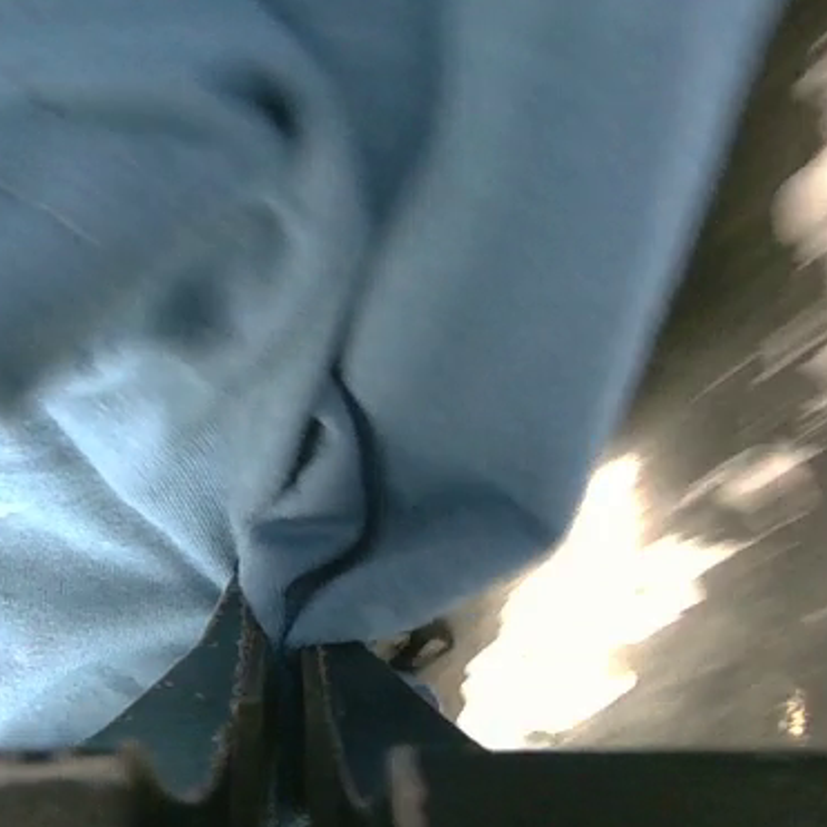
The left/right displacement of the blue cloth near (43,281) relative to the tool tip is 2.9 cm to the left.
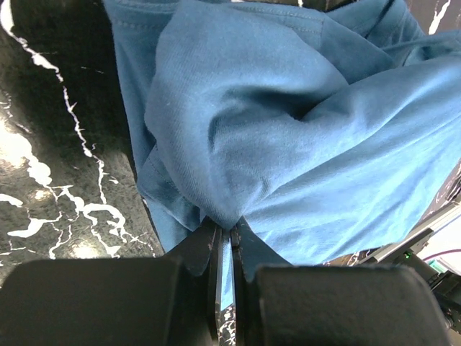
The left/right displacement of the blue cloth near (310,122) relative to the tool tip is 3.8 cm to the right.
